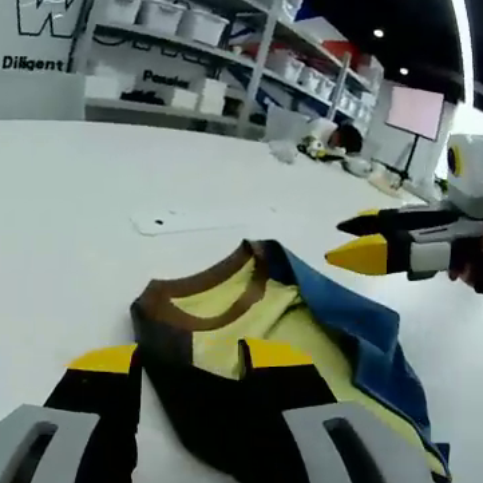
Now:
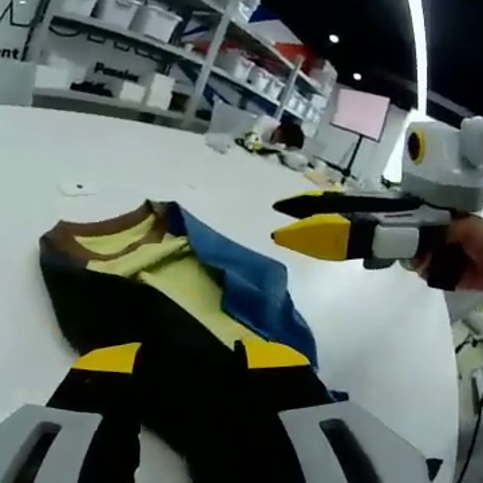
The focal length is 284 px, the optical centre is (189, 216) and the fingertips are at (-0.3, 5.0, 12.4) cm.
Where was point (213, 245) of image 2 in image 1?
[323, 293]
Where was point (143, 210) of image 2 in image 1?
[241, 253]
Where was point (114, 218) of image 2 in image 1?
[211, 268]
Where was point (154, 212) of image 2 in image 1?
[254, 254]
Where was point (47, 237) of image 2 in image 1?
[138, 305]
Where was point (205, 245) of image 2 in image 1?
[316, 295]
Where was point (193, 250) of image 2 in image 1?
[304, 302]
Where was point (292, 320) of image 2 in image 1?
[404, 372]
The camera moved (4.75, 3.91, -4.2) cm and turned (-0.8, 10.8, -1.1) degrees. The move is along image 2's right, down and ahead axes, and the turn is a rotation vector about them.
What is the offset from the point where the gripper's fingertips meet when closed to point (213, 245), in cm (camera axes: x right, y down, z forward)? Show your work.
Same point in image 1: (323, 293)
Lens distortion: too large to triangulate
Depth by eye: about 30.8 cm
Right of the camera = (x - centre x) * depth / focal length = (213 - 189) * 30.8 / 284 = 2.6 cm
Down from the camera = (y - centre y) * depth / focal length = (245 - 216) * 30.8 / 284 = 3.1 cm
Offset = (right, down, depth) - fingertips = (2.6, 3.1, 30.8) - (-0.3, 5.0, 12.4) = (2.9, -1.9, 18.4) cm
Between the fingers? no
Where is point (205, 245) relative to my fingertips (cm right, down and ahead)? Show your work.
Same point in image 1: (316, 295)
Lens distortion: too large to triangulate
Depth by eye: about 30.5 cm
Right of the camera = (x - centre x) * depth / focal length = (205 - 189) * 30.5 / 284 = 1.7 cm
Down from the camera = (y - centre y) * depth / focal length = (245 - 216) * 30.5 / 284 = 3.1 cm
Offset = (right, down, depth) - fingertips = (1.7, 3.1, 30.5) - (-0.3, 5.0, 12.4) = (2.0, -1.9, 18.1) cm
Between the fingers? no
